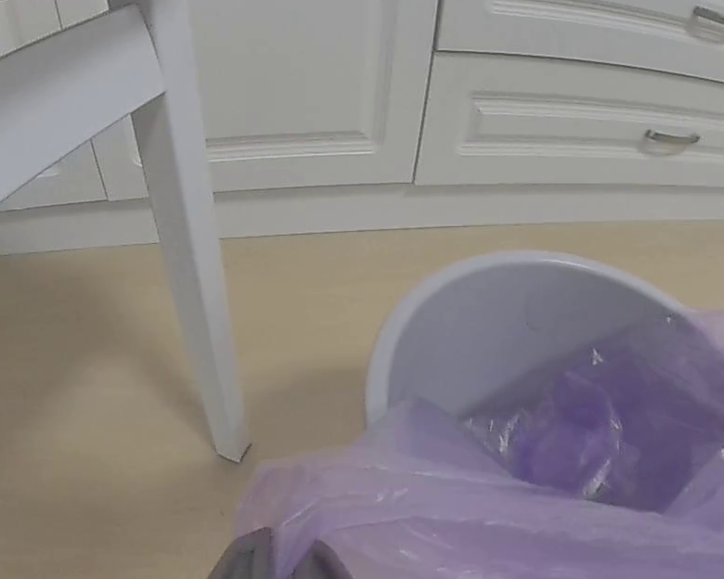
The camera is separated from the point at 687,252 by 74.3 centimeters.
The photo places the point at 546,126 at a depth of 61.1 centimeters.
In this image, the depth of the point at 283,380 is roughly 49.7 centimeters.
